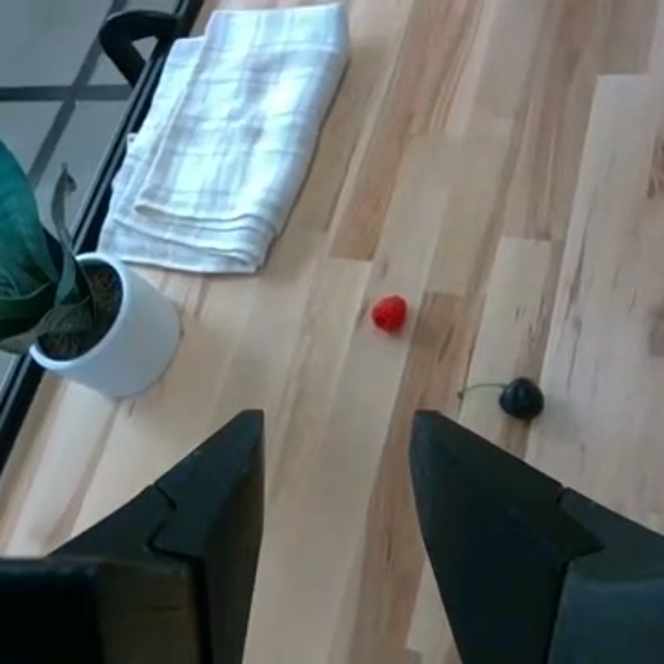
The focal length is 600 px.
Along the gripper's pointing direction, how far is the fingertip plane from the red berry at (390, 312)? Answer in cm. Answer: About 30.5 centimetres
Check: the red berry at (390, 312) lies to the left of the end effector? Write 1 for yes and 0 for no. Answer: 0
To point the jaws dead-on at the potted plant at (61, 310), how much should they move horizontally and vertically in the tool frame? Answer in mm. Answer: 165 millimetres to the left, 63 millimetres down
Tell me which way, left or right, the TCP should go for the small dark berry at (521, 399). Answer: Right
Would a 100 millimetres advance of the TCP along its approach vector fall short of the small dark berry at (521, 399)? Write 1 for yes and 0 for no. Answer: 1
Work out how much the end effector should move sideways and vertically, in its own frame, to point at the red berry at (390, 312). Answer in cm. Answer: 5.6 centimetres to the right, 7.2 centimetres down
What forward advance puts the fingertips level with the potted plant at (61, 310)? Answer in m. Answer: About 0.281 metres
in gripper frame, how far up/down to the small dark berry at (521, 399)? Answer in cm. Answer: 10.5 centimetres down
